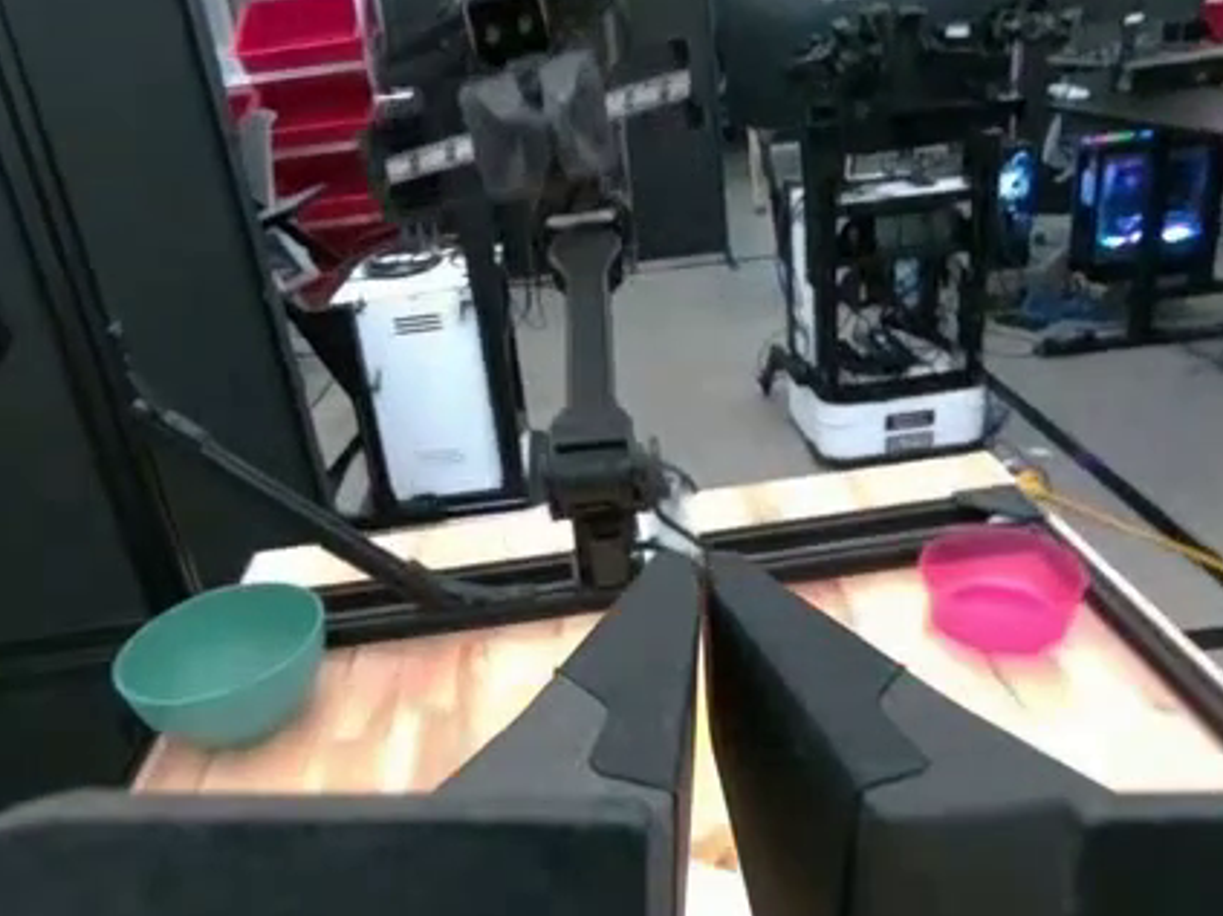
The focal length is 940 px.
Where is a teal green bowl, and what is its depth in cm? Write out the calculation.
Location: (215, 666)
Edges: (114, 666), (316, 666)
Apparent size = 316 - 114 = 202 px
Real size ≈ 15.1 cm
Depth = focal length * real size / apparent size = 940 * 15.1 / 202 = 70.3 cm
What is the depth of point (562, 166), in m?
0.485
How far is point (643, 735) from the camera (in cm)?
6.4
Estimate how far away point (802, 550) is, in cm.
81.3
